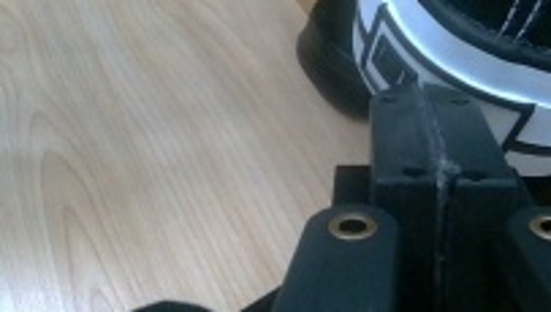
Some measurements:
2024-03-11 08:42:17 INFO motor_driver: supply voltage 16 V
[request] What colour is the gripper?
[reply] The gripper is black.
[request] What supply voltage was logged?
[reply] The logged supply voltage was 16 V.
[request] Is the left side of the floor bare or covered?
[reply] The left side of the floor is bare.
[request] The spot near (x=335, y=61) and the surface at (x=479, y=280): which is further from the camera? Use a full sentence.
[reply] Of the spot near (x=335, y=61) and the surface at (x=479, y=280), the one sitting further away is the spot near (x=335, y=61).
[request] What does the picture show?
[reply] A gripper with brass-coloured rings reaches over a wood-grain surface towards a rounded item with white and dark panels.
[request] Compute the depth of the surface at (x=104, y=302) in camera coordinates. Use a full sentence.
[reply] In camera coordinates, the surface at (x=104, y=302) has a depth of 31 cm.
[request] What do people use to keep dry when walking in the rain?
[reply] An umbrella or raincoat
